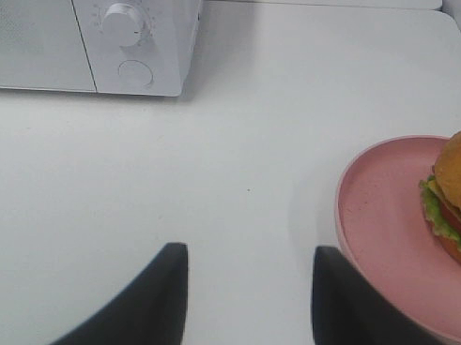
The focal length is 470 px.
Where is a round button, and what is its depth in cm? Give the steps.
Pixel: (136, 73)
Edge pixels: (118, 68), (152, 77)
Size in the image = √((152 - 118)² + (77 - 68)²) = 35 px
Real size ≈ 3.4 cm
Depth = focal length · real size / size in the image = 470 · 3.4 / 35 = 45.7 cm
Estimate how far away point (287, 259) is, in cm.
38.1
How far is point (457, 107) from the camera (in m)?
0.512
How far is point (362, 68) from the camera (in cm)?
56.0
